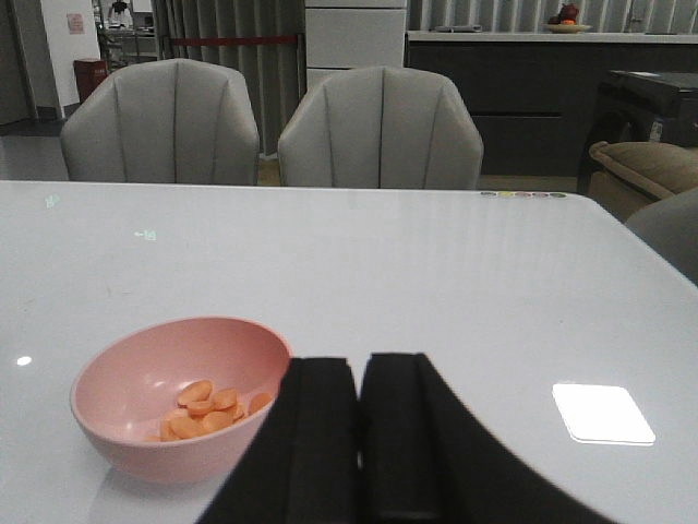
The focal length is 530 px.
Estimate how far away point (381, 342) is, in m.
0.481
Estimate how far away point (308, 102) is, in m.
1.222
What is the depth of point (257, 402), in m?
0.384
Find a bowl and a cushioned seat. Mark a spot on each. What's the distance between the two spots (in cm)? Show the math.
Bowl: pixel (124, 390), depth ~ 37.3 cm
Cushioned seat: pixel (166, 120), depth ~ 129.7 cm
Offset in the image plane ~ 50.5 cm
Depth offset = 129.7 - 37.3 = 92.4 cm
Total distance = sqrt(offset in the image plane**2 + depth offset**2) = sqrt(50.5**2 + 92.4**2) = 105.3 cm
